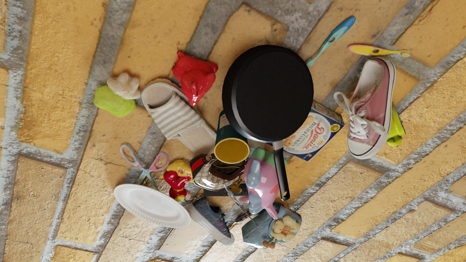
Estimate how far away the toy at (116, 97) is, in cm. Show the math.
Edge pixels: (128, 73), (109, 112)
Actual size across the view ≈ 9.5 cm
Size in the image = sqrt((128 - 109)^2 + (112 - 73)^2) = 43 px
Focal length ≈ 330 px
Depth = focal length * actual size / size in the image = 330 * 9.5 / 43 = 72.9 cm
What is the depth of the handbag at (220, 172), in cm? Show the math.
Edge pixels: (189, 164), (245, 164)
Actual size across the view ≈ 14.7 cm
Size in the image = 245 - 189 = 56 px
Depth = focal length * actual size / size in the image = 330 * 14.7 / 56 = 86.6 cm
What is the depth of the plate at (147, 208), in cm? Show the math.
Edge pixels: (114, 188), (189, 223)
Actual size across the view ≈ 24.7 cm
Size in the image = sqrt((189 - 114)^2 + (223 - 188)^2) = 83 px
Depth = focal length * actual size / size in the image = 330 * 24.7 / 83 = 98.2 cm
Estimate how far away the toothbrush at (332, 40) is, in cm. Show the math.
Edge pixels: (306, 64), (354, 16)
Actual size across the view ≈ 14.0 cm
Size in the image = sqrt((354 - 306)^2 + (64 - 16)^2) = 68 px
Depth = focal length * actual size / size in the image = 330 * 14.0 / 68 = 67.9 cm
